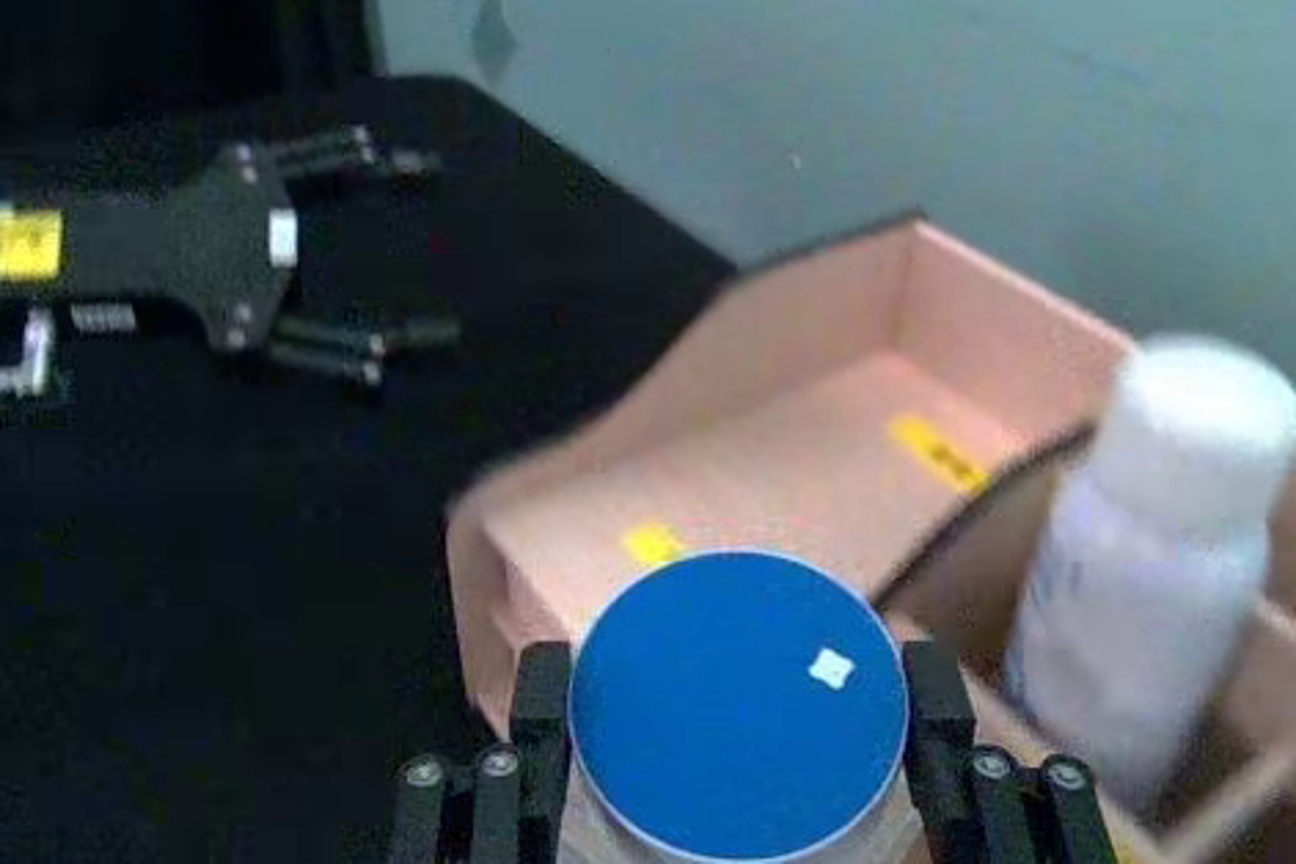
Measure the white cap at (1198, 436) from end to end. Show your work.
Real size ~ 3.8 cm
Opposite edges: (1162, 521), (1235, 349)
Size in the image = sqrt((1235 - 1162)**2 + (521 - 349)**2) = 187 px
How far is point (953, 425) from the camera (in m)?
0.373
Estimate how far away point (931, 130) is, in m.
0.485
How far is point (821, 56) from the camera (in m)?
0.527
